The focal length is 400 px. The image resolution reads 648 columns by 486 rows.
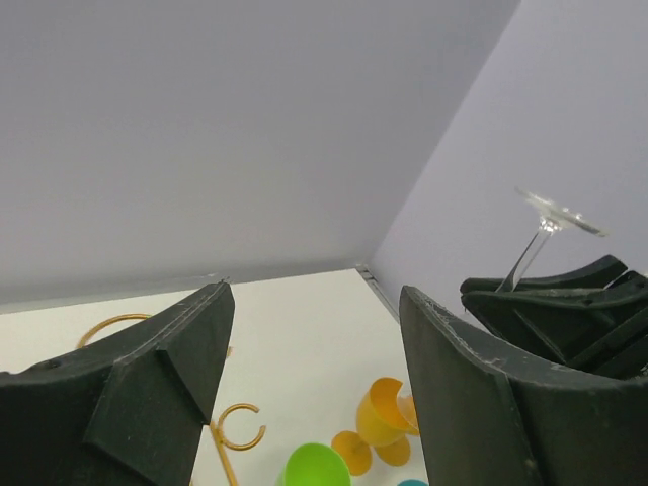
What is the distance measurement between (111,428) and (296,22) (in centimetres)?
63.4

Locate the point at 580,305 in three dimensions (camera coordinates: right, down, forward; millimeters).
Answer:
(172, 40, 267)

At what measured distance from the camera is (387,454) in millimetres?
685

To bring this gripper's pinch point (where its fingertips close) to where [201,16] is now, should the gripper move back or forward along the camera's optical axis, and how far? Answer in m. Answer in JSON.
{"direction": "forward", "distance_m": 0.368}

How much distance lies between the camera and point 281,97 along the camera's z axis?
665 mm

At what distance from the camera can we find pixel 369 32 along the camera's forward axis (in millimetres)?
659

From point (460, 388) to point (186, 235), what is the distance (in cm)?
75.4

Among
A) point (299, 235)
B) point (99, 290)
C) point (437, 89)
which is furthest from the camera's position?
point (299, 235)

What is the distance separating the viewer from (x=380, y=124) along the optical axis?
81.9 centimetres

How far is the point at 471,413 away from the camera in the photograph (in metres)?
0.07

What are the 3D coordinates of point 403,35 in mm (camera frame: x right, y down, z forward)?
(133, -374, 696)

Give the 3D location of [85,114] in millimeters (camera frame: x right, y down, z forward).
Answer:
(-332, -180, 535)

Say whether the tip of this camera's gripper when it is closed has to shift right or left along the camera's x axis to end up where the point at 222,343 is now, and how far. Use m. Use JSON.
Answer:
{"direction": "left", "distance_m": 0.032}

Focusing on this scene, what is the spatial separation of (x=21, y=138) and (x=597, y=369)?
0.68 metres

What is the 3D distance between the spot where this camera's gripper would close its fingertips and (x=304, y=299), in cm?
79.2

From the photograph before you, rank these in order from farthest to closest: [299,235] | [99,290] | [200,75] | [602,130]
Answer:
[299,235]
[99,290]
[602,130]
[200,75]

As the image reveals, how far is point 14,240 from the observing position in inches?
24.00

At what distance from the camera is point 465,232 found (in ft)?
3.01

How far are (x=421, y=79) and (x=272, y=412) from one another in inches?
27.20

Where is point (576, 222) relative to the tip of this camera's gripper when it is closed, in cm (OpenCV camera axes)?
(17.3, -3.3, 11.7)

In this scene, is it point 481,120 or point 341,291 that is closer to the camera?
point 481,120

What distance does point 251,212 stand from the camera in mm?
812

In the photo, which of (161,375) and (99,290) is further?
(99,290)

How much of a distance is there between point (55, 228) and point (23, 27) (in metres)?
0.30

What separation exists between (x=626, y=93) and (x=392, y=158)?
439 millimetres

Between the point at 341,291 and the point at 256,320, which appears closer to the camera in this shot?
the point at 256,320

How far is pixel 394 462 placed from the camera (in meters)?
0.68
